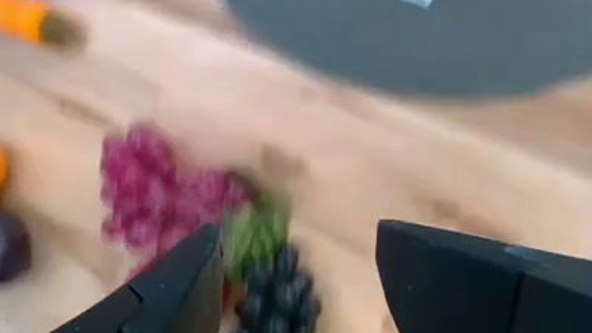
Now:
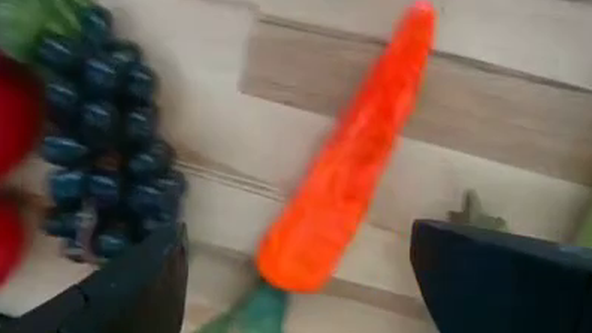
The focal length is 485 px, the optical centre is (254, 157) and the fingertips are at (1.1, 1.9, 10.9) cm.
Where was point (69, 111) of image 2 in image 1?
[255, 322]
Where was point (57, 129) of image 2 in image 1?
out of view
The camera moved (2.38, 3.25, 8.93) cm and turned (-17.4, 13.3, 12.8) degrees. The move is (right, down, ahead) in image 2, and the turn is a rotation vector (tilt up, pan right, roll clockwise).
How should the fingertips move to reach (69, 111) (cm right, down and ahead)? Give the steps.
In image 1: (255, 322)
Lens distortion: small
With the camera's turn undone = (255, 322) rotated by (17.4, -13.3, -12.8) degrees = (163, 179)
Parallax in x = 163 − 69 = 94 px
Pixels from centre = 163 − 254 = -91 px
Depth = (focal length × move right − pixels from centre × move ahead) / parallax = (485 × 2.38 − (-91) × 8.93) / 94 = (1154.3 − (-812.63)) / 94 = 1966.93 / 94 = 20.9 cm
Right of the camera = (x − centre x) × depth / focal length = (69 − 254) × 20.9 / 485 = -8.0 cm
Down from the camera = (y − centre y) × depth / focal length = (111 − 157) × 20.9 / 485 = -2.0 cm
Offset = (right, down, depth) − fingertips = (-8.0, -2.0, 20.9) − (1.1, 1.9, 10.9) = (-9.1, -3.9, 10.0) cm
Between the fingers? no
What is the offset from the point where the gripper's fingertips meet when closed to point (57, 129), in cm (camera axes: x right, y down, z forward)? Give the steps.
In image 1: out of view, so can't triangulate
Depth ≈ 21.4 cm
Right of the camera = (x − centre x) × depth / focal length = (57 − 254) × 21.4 / 485 = -8.7 cm
Down from the camera = (y − centre y) × depth / focal length = (129 − 157) × 21.4 / 485 = -1.2 cm
Offset = (right, down, depth) − fingertips = (-8.7, -1.2, 21.4) − (1.1, 1.9, 10.9) = (-9.8, -3.1, 10.5) cm
Between the fingers? no
